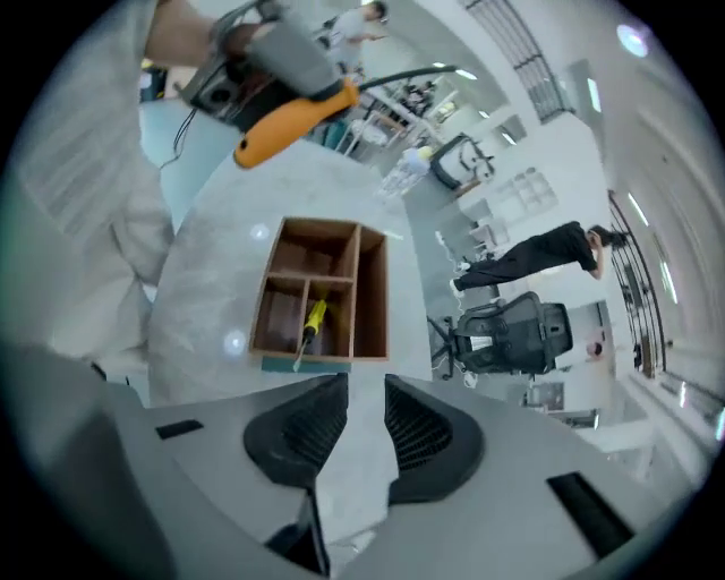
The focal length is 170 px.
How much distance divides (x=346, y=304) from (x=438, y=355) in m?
1.541

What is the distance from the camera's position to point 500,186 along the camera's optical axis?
2.913 meters

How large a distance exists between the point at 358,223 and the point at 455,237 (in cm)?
312.0

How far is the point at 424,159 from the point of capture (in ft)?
1.380

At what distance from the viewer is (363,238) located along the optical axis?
278 mm

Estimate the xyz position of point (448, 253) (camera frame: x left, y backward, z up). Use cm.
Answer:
(-124.0, -242.1, 58.9)

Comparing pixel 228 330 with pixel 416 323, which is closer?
pixel 228 330

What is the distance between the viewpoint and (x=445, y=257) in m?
2.340

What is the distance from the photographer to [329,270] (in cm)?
33.3

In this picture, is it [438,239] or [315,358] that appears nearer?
[315,358]

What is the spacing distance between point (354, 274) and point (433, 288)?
190.1 cm

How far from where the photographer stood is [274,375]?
29.5 cm

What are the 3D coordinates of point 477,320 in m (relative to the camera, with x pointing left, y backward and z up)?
(-0.872, -1.198, -0.220)

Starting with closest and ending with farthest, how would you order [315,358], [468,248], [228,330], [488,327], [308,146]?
1. [315,358]
2. [228,330]
3. [308,146]
4. [488,327]
5. [468,248]

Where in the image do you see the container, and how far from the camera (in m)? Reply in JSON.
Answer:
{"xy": [323, 289], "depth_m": 0.241}

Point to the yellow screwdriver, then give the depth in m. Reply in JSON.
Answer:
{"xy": [312, 322], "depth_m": 0.231}

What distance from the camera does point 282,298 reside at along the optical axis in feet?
0.926

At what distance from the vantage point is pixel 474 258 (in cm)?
294.8

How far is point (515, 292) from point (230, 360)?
12.165 ft
